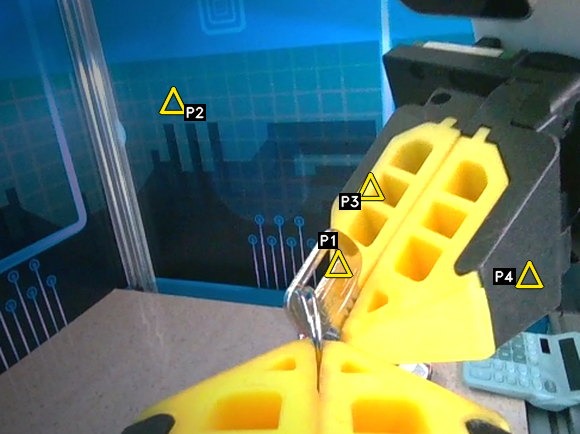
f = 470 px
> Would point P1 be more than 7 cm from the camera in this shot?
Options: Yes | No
Yes
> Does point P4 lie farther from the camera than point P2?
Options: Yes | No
No
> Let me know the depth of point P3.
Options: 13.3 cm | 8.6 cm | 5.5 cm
13.3 cm
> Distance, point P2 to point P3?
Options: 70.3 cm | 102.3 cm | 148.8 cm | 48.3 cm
70.3 cm
